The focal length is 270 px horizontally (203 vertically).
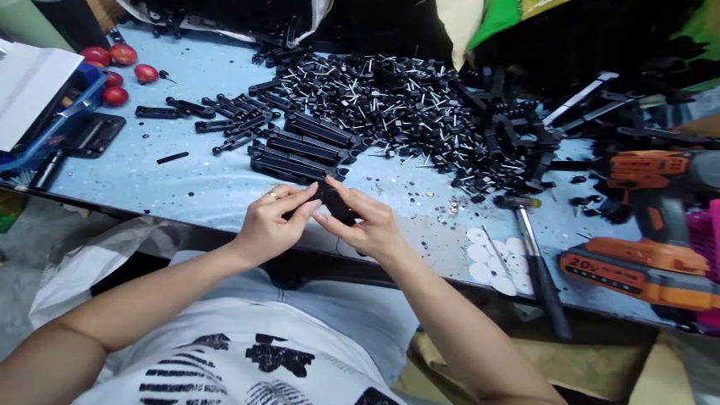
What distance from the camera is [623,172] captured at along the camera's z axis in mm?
491

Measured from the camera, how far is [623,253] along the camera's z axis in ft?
1.603

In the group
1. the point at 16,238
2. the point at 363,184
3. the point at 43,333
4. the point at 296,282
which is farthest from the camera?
the point at 16,238

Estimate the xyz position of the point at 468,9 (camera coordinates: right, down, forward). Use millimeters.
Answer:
(209, -487, 513)

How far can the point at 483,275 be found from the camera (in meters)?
0.506

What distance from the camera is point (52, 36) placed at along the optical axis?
263 millimetres

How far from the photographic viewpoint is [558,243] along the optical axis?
1.908 ft

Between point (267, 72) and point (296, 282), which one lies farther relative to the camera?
point (296, 282)

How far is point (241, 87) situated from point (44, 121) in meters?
0.331

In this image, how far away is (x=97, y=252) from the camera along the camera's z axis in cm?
48.7

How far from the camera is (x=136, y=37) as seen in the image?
402 millimetres

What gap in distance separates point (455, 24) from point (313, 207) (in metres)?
0.530

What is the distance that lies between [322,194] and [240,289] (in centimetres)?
25.2

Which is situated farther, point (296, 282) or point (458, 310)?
point (296, 282)

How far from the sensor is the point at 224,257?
278 millimetres

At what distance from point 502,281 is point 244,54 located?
71.9 centimetres

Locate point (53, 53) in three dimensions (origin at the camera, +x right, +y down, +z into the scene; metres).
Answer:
(-0.425, -0.273, 0.234)

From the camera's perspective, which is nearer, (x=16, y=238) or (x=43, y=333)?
(x=43, y=333)

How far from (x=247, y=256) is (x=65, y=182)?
1.140 feet

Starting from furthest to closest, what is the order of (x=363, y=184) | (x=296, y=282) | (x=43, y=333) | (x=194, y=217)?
(x=296, y=282)
(x=363, y=184)
(x=194, y=217)
(x=43, y=333)

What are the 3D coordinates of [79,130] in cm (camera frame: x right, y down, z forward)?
(-45.0, -14.5, 31.2)

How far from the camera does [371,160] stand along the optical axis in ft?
1.643

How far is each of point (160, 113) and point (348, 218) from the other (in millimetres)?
404
